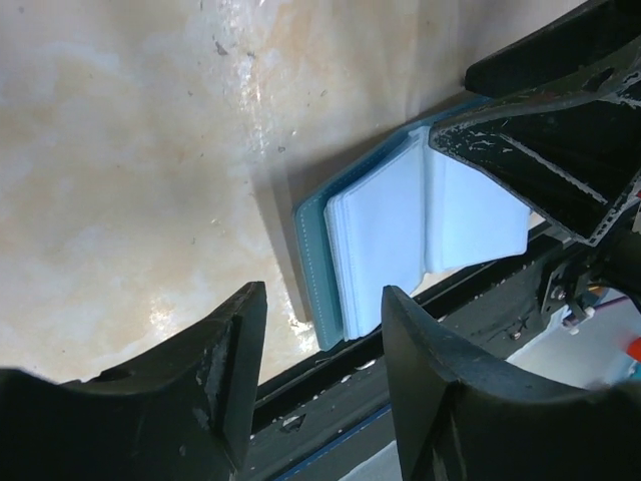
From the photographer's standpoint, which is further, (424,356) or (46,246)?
(46,246)

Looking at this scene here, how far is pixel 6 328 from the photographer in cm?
15.6

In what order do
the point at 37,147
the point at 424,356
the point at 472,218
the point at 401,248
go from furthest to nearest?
the point at 472,218, the point at 401,248, the point at 37,147, the point at 424,356

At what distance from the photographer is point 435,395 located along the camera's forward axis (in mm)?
75

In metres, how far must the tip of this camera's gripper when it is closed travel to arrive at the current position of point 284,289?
0.075

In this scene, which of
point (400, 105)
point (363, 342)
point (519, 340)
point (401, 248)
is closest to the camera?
point (400, 105)

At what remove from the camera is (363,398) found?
317mm

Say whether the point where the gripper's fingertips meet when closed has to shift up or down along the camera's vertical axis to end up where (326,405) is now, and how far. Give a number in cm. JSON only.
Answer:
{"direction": "down", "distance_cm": 9.3}

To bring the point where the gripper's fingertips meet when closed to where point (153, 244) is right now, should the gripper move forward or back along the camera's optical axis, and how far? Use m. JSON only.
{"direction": "forward", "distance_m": 0.022}

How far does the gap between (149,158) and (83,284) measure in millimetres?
55

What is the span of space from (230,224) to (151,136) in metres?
0.050

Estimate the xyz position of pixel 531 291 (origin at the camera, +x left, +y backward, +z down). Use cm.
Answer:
(-18.6, -38.1, 4.5)

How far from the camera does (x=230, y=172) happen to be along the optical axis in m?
0.174

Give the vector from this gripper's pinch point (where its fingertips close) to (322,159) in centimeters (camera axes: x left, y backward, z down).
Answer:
(-0.1, -4.5, -5.5)

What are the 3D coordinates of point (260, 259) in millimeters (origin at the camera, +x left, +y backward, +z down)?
(28, -203, 9)

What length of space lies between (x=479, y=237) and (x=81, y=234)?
20.6cm

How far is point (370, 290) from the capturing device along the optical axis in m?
0.220

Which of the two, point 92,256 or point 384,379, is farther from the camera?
point 384,379

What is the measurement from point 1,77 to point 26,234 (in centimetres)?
5.1

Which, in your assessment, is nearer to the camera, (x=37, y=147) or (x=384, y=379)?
(x=37, y=147)

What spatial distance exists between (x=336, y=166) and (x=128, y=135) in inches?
3.56

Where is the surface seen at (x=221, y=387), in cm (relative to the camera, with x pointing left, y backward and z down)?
(1.9, -8.5, 2.9)

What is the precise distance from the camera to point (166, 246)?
17.4cm

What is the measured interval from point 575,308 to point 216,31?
15.77 inches

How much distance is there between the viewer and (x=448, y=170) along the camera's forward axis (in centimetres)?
22.4

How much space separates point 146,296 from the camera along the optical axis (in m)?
0.181

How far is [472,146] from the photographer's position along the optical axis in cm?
18.4
